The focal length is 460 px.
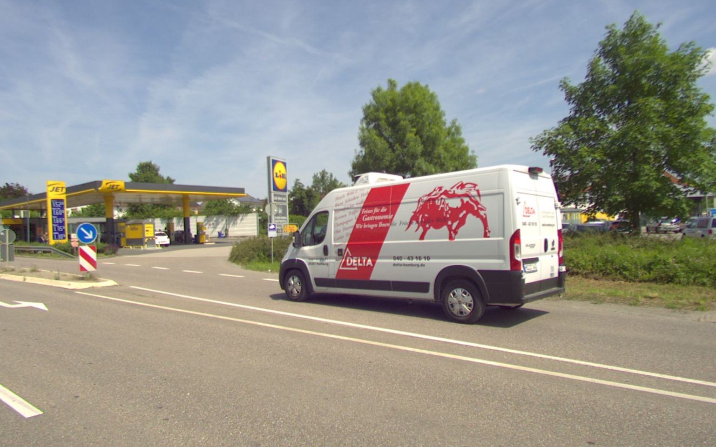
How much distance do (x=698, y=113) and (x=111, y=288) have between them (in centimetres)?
2105

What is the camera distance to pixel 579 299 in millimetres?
6521

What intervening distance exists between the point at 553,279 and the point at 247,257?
61.0 feet

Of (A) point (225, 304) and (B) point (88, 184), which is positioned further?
(B) point (88, 184)

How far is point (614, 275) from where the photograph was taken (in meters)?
7.84

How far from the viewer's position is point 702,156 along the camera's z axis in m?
17.4

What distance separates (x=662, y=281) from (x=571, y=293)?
27.4 ft

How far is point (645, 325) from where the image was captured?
725 centimetres

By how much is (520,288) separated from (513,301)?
218 mm

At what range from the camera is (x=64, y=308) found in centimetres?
954

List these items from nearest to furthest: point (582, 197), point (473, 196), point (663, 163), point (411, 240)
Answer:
point (582, 197) → point (473, 196) → point (411, 240) → point (663, 163)

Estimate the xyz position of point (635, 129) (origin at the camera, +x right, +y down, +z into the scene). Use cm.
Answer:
(1007, -333, 1769)

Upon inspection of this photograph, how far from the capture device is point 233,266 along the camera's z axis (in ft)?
75.1

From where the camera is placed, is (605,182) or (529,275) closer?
(529,275)

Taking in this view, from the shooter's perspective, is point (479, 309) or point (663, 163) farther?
point (663, 163)

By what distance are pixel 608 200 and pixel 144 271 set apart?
751 inches

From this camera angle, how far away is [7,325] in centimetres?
771

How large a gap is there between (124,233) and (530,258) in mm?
43890

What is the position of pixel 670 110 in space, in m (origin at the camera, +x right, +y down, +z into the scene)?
(11.78, -4.16, 18.44)

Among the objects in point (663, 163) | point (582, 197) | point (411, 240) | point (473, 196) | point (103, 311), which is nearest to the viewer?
point (582, 197)

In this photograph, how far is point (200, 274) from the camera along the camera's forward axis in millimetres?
18670

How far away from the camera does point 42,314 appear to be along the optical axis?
29.1ft

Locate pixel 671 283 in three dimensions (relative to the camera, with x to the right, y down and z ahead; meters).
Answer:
(8.32, 1.56, 12.93)
